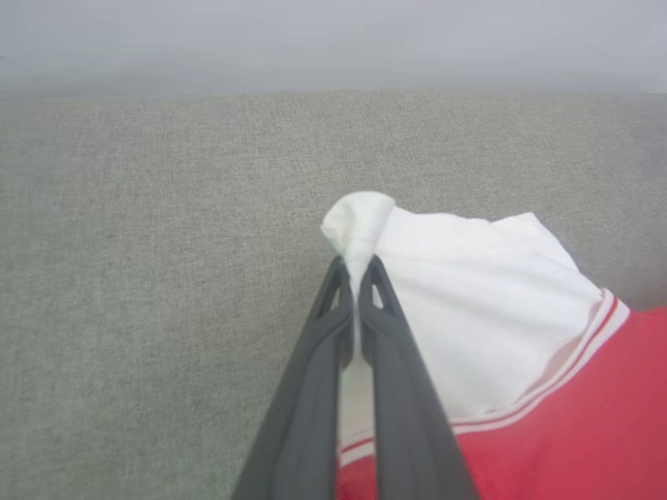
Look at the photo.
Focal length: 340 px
Is the spot at pixel (110, 279) or is the spot at pixel (508, 46) the farther one from the camera? Tell me briefly. Answer: The more distant is the spot at pixel (508, 46).
Please verify whether the lens is less than 4 inches from the spot at pixel (256, 323). Return a boolean. Answer: false
Work out how far the spot at pixel (586, 233) is from the camera's viewpoint. Tell me briefly. Answer: About 10 inches.
If I'm looking through this camera, how far away is the spot at pixel (149, 383)? Tell me briefly. Answer: The camera is 7 inches from the spot at pixel (149, 383).
Find which of the spot at pixel (633, 272) and the spot at pixel (67, 37) lies farther from the camera. Tell me briefly. Answer: The spot at pixel (67, 37) lies farther out.
need distance the spot at pixel (586, 233) to the spot at pixel (256, 323)
Tell me briefly. Answer: Roughly 10 inches in a straight line.
If you measured straight from the spot at pixel (633, 272) to the spot at pixel (149, 383) with a ruler, what would you get? Tell me briefly. Answer: They're about 13 inches apart.
